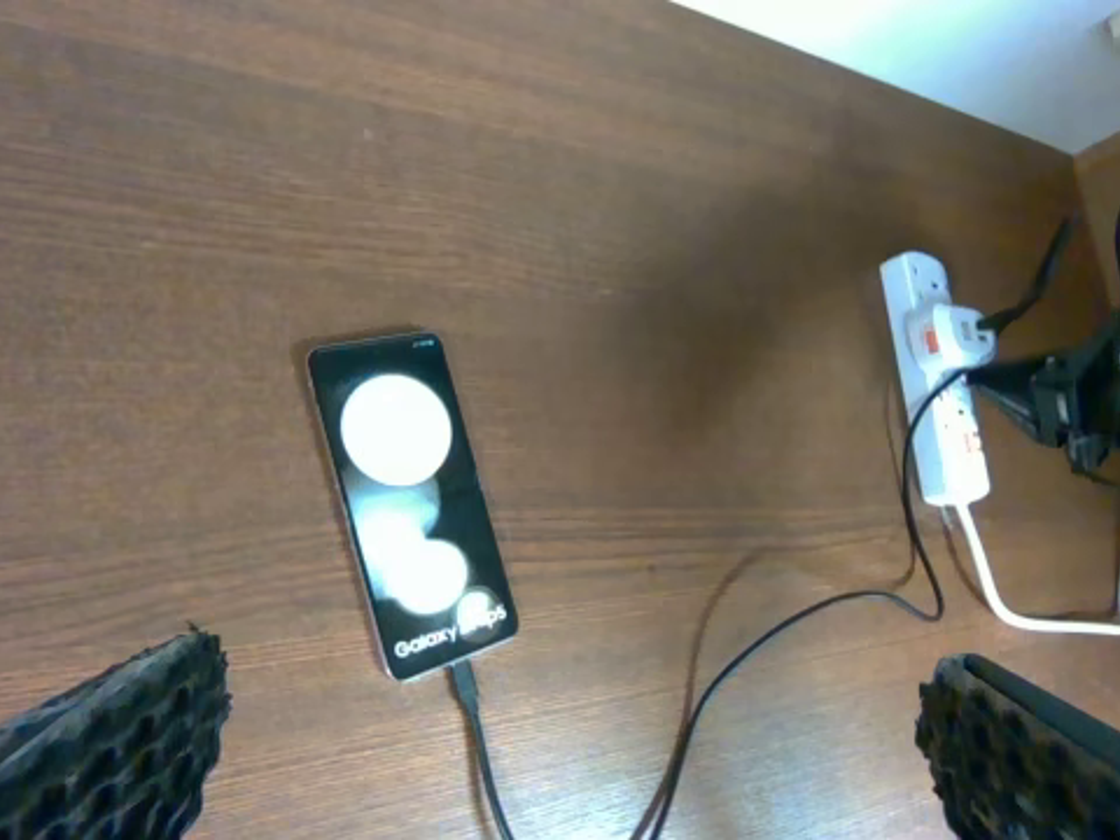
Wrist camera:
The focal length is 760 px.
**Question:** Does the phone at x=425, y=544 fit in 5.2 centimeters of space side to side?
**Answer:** no

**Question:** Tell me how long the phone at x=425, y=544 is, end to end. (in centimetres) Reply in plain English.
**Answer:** Roughly 16.5 centimeters at its longest.

